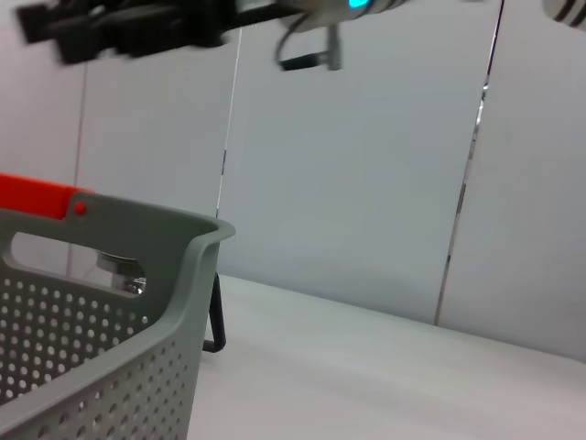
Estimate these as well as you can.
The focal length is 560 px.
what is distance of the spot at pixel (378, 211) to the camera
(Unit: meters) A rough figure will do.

about 0.87 meters

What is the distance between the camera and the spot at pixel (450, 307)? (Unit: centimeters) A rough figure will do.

about 85 centimeters

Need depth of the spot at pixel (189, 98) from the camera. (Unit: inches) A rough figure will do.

about 37 inches

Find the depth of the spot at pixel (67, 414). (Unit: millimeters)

about 198 millimeters

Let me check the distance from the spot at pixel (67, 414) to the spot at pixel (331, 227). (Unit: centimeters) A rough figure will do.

about 72 centimeters

